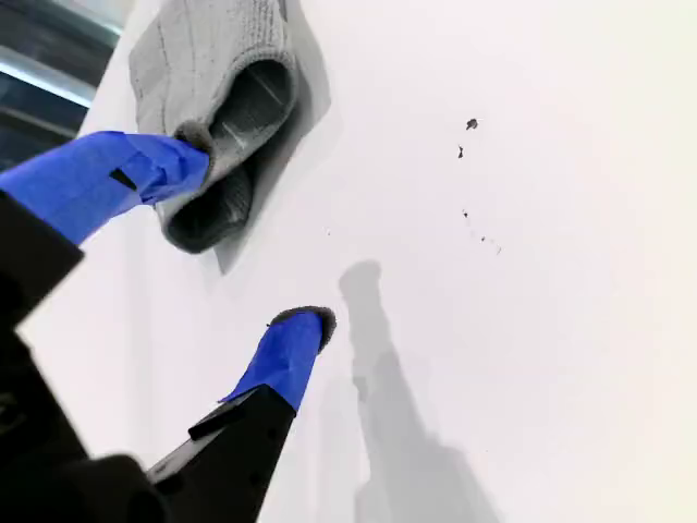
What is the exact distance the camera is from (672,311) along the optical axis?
96 mm

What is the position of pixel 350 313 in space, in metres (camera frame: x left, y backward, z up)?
(0.001, -0.165, -0.018)

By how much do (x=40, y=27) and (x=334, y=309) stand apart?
1.901 metres

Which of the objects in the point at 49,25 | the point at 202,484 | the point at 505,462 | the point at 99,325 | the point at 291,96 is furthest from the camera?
the point at 49,25

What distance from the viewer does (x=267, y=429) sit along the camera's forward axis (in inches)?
3.76

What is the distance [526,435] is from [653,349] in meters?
0.033

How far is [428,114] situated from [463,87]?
14 mm

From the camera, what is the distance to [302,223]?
0.654 feet

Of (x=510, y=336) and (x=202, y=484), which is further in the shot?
(x=510, y=336)

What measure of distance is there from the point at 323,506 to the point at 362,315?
2.33 inches

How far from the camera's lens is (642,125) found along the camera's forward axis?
110 mm

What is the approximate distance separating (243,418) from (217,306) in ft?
0.493

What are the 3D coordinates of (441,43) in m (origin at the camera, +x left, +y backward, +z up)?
(-0.030, -0.164, 0.072)

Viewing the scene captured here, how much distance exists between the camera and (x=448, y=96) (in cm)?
15.7

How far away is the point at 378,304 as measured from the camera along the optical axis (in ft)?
0.512

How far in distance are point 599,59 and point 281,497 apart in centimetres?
16.1

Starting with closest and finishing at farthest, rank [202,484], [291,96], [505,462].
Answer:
[202,484] < [505,462] < [291,96]

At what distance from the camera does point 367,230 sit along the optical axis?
0.169m

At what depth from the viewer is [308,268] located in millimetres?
188

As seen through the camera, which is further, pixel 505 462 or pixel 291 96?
pixel 291 96

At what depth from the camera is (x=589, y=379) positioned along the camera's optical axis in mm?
104

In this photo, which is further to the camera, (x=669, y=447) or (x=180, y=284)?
(x=180, y=284)

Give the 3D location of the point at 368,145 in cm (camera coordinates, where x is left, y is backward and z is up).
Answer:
(-0.6, -18.0, 4.2)
